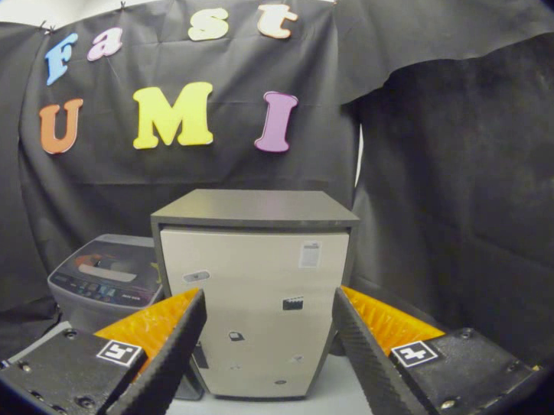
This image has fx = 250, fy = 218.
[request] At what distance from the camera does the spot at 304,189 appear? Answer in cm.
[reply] 107
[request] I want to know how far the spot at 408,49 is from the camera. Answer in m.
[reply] 0.44
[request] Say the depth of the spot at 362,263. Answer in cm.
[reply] 97
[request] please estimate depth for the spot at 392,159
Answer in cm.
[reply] 75
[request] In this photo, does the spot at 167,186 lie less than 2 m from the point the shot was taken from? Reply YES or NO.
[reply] YES
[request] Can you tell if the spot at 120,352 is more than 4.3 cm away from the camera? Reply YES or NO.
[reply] YES
